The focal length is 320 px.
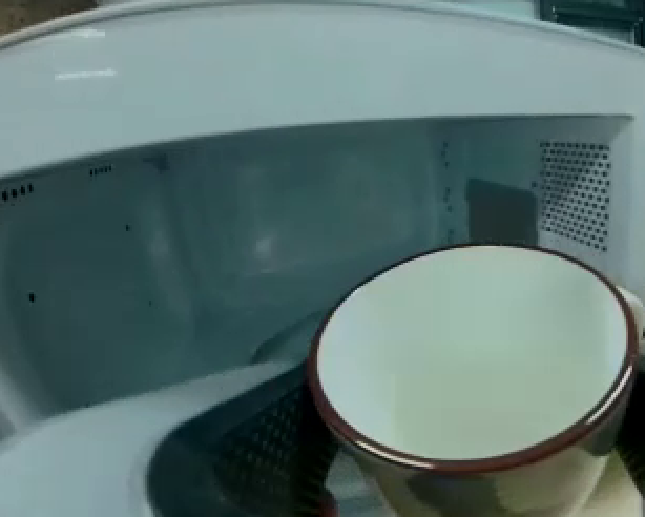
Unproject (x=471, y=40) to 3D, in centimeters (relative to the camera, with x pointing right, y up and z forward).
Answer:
(3.8, 6.3, 7.1)

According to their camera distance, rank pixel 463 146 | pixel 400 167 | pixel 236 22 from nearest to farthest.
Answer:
pixel 236 22, pixel 463 146, pixel 400 167

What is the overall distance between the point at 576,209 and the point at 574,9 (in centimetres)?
254.4

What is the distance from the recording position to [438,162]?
32.4 centimetres

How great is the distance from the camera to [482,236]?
259 millimetres

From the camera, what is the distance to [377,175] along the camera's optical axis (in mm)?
342

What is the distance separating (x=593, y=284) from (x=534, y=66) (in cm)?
7.5

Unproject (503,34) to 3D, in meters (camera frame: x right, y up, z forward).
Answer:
(0.049, 0.068, 0.070)

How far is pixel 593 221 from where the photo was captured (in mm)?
126

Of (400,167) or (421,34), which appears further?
(400,167)

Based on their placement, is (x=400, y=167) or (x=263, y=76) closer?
(x=263, y=76)

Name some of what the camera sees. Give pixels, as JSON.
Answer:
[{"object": "cup", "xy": [475, 385]}]

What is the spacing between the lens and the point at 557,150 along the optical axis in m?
0.143

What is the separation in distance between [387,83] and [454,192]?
0.259 metres

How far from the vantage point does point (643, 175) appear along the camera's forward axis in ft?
0.301

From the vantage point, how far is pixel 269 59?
69mm

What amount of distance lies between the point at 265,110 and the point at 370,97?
2.6cm

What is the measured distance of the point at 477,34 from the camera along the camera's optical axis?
0.070m
